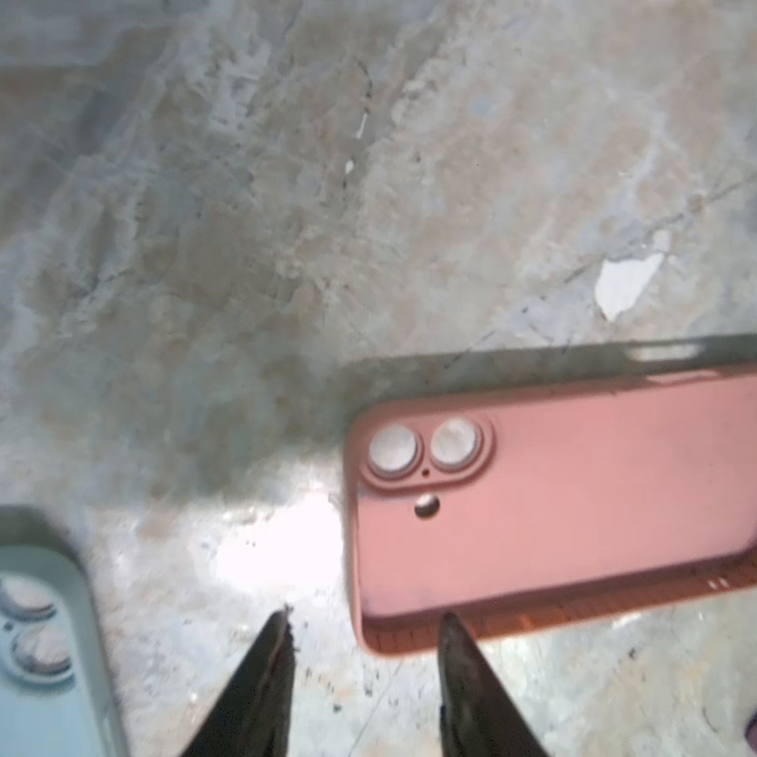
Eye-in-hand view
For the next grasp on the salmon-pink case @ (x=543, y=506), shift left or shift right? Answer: right
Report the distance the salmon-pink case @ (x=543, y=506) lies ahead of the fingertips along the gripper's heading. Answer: 0.040m
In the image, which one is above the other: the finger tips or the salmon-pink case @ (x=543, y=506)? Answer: the salmon-pink case @ (x=543, y=506)
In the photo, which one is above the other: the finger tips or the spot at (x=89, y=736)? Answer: the finger tips
